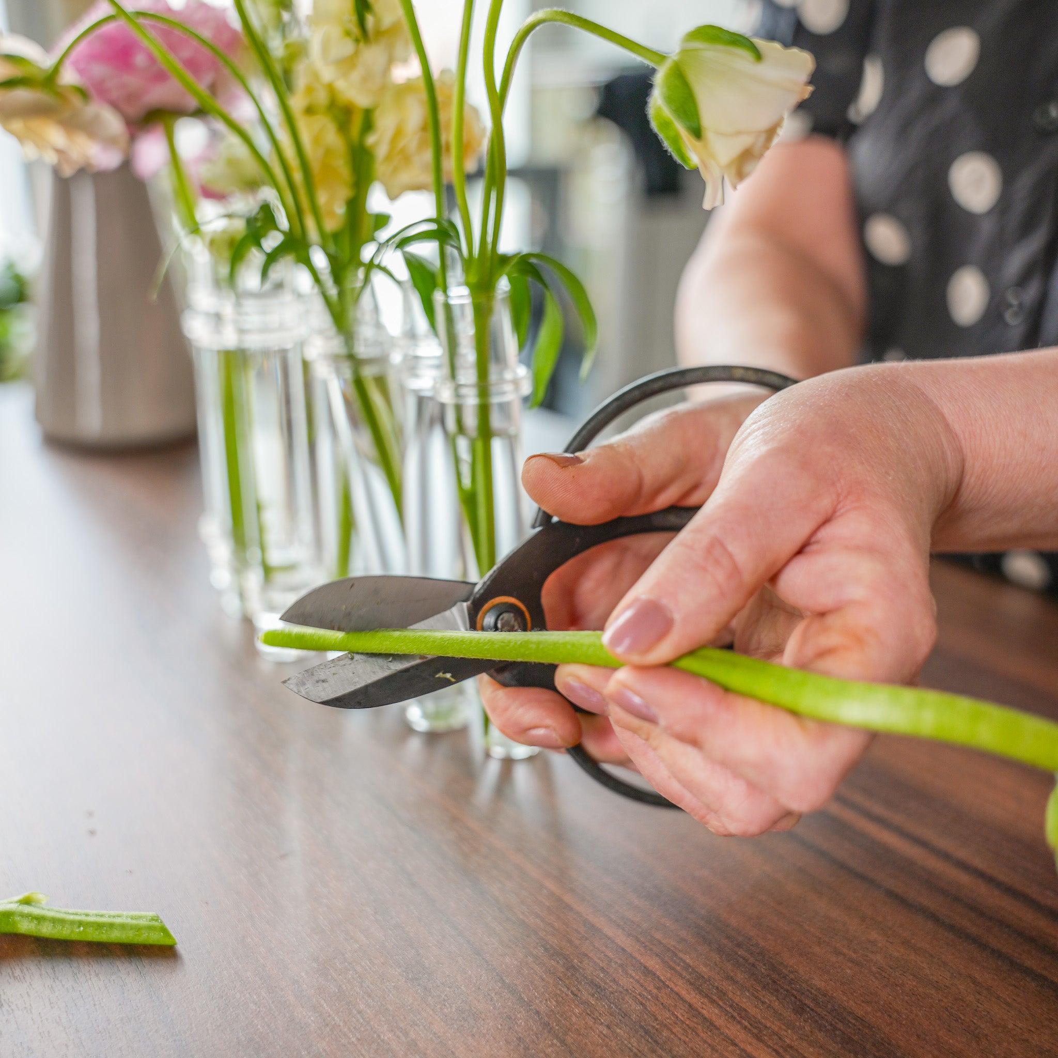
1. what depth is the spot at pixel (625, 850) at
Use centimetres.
I'd say 50.0cm.
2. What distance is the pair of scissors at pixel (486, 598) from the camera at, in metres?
It's 0.488m away.
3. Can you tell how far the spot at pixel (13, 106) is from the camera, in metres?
The camera is 0.573m from the spot at pixel (13, 106).
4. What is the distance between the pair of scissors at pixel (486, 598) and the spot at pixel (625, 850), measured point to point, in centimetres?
About 9.5cm apart.
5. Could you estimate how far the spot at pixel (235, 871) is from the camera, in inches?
Approximately 19.2in.
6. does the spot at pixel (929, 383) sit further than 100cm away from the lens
No.
